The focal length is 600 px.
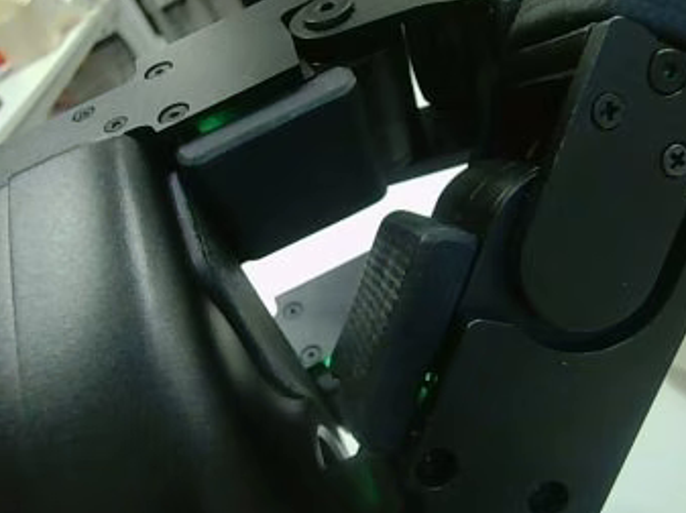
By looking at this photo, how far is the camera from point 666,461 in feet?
0.567

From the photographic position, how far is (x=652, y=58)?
0.214 ft

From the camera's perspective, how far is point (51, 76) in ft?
3.535

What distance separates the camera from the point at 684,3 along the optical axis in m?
0.066
